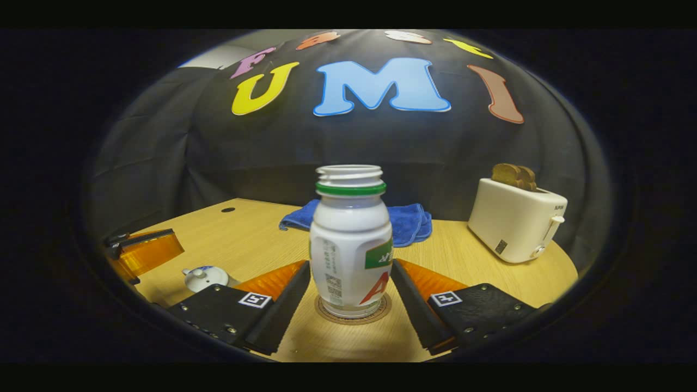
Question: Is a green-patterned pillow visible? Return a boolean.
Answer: false

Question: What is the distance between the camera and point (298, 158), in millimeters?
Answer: 501 millimetres

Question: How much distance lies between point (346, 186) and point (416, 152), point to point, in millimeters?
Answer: 369 millimetres

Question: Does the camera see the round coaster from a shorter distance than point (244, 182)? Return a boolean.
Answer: true

